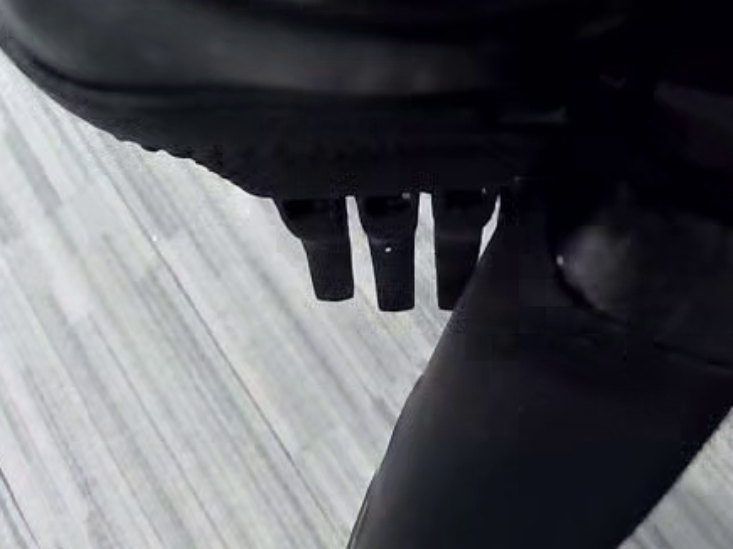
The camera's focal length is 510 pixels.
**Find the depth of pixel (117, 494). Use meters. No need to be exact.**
It's 0.65 m away.

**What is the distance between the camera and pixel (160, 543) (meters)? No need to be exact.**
0.62 m.

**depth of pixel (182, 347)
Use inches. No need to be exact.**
27 in or so.

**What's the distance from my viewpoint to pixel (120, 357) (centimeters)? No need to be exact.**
Looks like 70 cm.

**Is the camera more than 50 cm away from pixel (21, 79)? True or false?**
true

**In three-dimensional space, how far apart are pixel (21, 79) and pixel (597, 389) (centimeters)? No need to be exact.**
That's roughly 101 cm.

